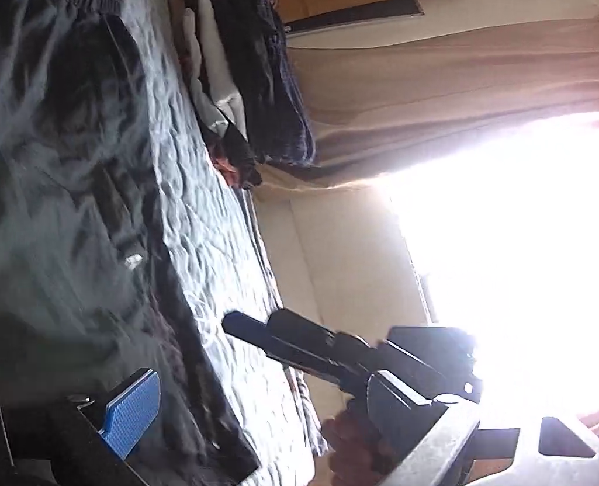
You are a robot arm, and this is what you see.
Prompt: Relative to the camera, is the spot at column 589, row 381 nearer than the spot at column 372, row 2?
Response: yep

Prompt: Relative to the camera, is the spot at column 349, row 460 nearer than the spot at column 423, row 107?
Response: yep

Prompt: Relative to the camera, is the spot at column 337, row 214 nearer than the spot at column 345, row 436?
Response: nope

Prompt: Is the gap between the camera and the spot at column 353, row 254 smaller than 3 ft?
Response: nope

